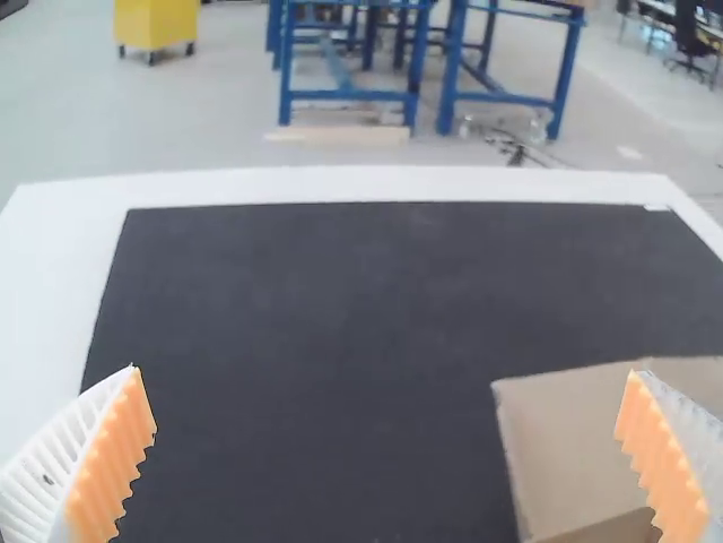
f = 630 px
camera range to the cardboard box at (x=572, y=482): 0.428 metres.
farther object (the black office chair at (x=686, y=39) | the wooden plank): The black office chair.
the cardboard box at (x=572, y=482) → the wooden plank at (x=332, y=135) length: 2.735 metres.
